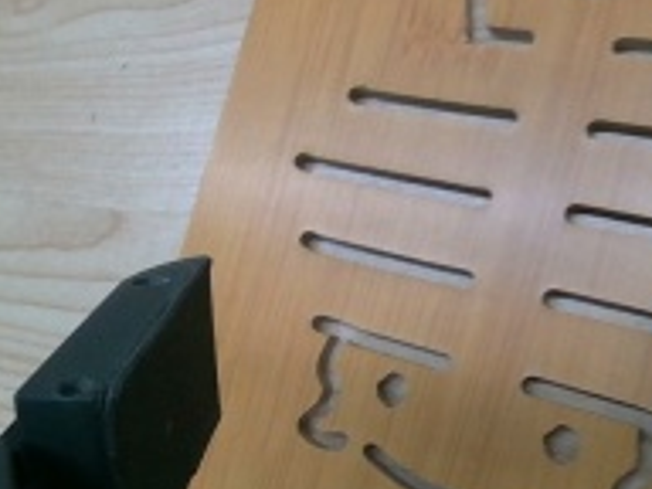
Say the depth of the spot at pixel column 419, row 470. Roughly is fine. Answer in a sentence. The picture puts the spot at pixel column 419, row 470 at a depth of 13 cm.
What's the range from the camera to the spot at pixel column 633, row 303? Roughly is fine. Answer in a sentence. The estimated depth of the spot at pixel column 633, row 303 from the camera is 12 cm.
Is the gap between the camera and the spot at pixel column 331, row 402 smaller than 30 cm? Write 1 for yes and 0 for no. 1
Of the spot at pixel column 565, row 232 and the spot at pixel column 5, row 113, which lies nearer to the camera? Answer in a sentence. Of the spot at pixel column 5, row 113 and the spot at pixel column 565, row 232, the one nearer the lens is the spot at pixel column 565, row 232.
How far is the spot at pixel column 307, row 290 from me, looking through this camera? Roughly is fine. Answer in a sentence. The spot at pixel column 307, row 290 lies at roughly 15 cm from the camera.
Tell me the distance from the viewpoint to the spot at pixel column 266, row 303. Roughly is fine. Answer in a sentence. The z-distance from the camera to the spot at pixel column 266, row 303 is 15 cm.
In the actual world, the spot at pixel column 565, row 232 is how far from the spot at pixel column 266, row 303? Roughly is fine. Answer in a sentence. Measured point to point, the spot at pixel column 565, row 232 and the spot at pixel column 266, row 303 are 6 cm apart.
